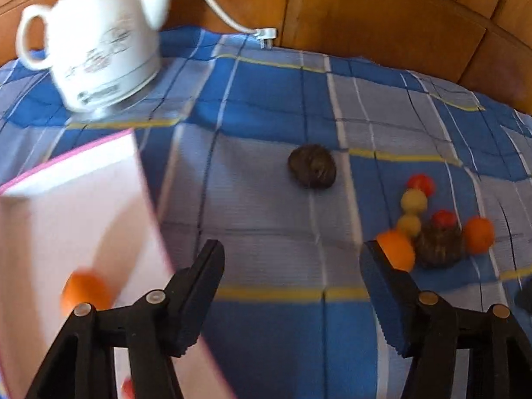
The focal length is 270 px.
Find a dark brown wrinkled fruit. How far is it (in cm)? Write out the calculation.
Location: (312, 164)
Opposite edges: (288, 166), (335, 166)
Size in pixels = 335 − 288 = 47 px
True size ≈ 4.2 cm
Depth = focal length × true size ÷ size in pixels = 270 × 4.2 ÷ 47 = 24.1 cm
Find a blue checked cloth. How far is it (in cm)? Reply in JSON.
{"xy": [293, 336], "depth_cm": 15.9}
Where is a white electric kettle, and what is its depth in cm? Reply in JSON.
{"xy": [105, 21], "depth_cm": 18.5}
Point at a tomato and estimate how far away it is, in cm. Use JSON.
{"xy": [420, 182], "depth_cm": 24.8}
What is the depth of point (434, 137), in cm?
32.3
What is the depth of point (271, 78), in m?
0.333
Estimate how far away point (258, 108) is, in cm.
29.0
